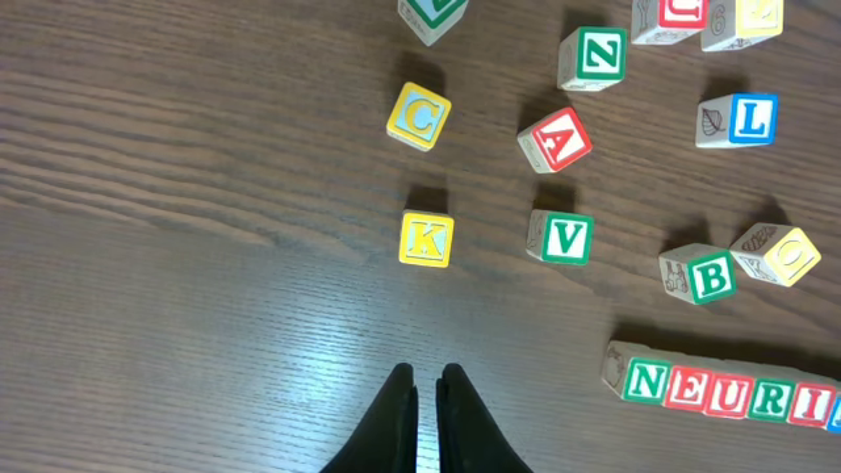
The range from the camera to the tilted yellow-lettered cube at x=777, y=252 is 273 millimetres.
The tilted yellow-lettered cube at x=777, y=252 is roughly 43 millimetres across.
